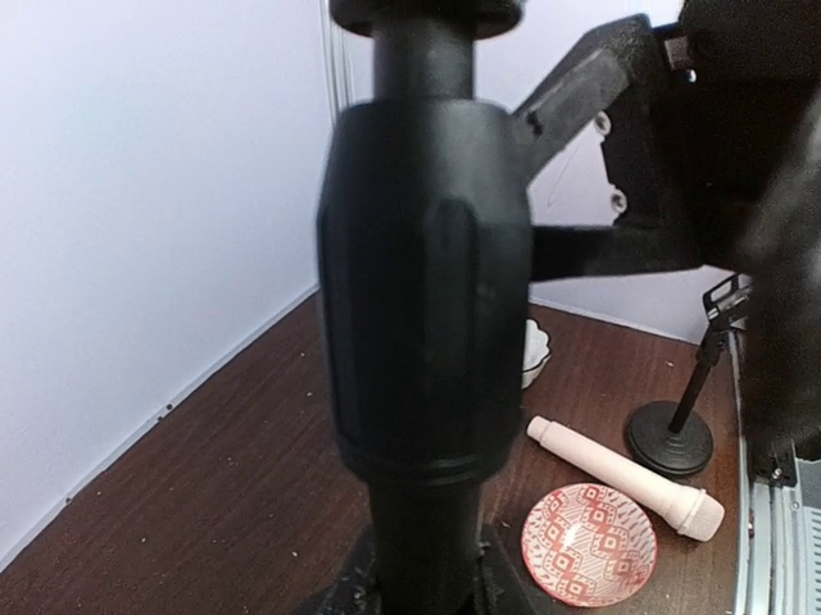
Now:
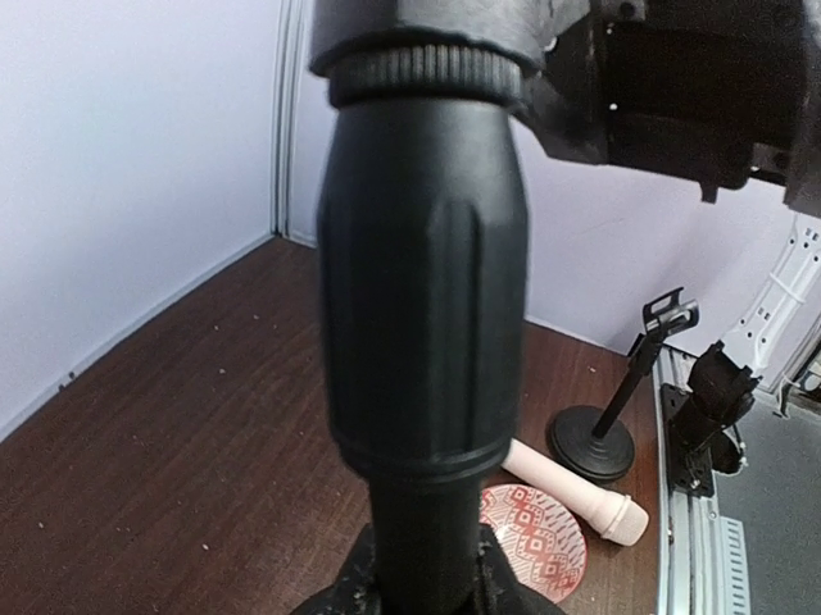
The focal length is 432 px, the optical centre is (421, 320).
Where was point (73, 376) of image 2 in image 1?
[171, 407]
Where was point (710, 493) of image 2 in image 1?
[792, 483]
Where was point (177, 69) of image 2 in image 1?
[236, 121]
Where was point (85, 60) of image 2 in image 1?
[148, 126]
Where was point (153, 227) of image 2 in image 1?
[234, 267]
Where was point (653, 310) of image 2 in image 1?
[713, 298]
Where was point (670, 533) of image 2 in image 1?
[750, 526]
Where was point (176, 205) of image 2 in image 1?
[254, 245]
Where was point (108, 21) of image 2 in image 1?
[162, 88]
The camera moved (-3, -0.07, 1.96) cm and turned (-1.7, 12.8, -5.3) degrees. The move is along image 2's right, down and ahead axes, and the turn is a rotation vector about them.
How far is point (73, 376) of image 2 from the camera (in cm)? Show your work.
Same point in image 1: (171, 407)
Lens distortion: too large to triangulate
Depth by eye ≈ 42.7 cm
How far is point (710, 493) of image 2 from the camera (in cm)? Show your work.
Same point in image 1: (792, 483)
Lens distortion: too large to triangulate
Depth by eye ≈ 42.3 cm
